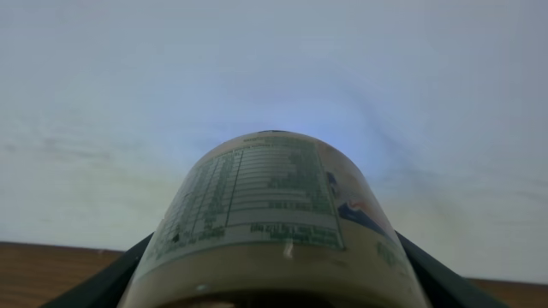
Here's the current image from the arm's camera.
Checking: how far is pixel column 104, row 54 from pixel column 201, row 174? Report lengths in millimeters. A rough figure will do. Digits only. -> 129
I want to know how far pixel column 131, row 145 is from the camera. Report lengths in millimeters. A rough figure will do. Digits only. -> 209
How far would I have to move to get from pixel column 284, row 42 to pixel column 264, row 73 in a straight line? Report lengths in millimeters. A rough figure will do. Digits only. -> 22
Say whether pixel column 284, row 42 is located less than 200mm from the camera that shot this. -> Yes
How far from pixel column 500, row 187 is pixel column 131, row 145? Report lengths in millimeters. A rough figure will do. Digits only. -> 302
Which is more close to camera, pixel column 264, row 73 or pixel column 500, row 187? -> pixel column 264, row 73
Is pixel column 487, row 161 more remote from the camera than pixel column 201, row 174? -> Yes
